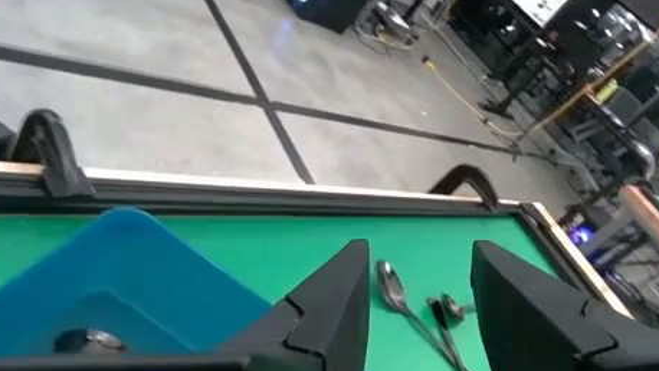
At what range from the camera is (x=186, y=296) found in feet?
0.985

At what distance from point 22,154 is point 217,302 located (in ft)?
0.601

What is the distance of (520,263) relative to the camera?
0.087 m

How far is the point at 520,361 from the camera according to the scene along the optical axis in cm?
7.6

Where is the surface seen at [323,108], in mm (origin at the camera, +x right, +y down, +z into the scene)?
(-27, -404, 2466)

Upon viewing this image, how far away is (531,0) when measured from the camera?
14.979 ft

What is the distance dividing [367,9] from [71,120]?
246.1 cm

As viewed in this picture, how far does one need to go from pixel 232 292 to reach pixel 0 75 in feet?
4.971

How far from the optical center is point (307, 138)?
7.128 feet

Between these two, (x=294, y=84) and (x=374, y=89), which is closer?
(x=294, y=84)

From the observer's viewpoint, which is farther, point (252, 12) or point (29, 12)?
point (252, 12)

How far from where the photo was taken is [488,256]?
0.093 m

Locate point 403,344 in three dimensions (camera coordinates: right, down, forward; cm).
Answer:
(7.0, 14.8, 42.9)

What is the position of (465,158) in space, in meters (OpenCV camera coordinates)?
(0.942, -0.184, 3.142)

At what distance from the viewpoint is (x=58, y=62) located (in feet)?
5.302

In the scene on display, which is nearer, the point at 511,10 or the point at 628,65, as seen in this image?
the point at 628,65

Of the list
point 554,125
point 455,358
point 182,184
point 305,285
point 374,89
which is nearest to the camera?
point 305,285

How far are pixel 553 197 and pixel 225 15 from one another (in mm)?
2845

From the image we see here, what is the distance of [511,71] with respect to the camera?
15.306ft

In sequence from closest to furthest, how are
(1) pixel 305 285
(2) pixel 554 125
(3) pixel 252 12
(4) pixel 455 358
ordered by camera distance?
(1) pixel 305 285 → (4) pixel 455 358 → (3) pixel 252 12 → (2) pixel 554 125

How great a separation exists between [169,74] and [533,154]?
341.2cm

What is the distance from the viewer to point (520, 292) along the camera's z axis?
75 mm

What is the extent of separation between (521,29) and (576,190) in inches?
69.58
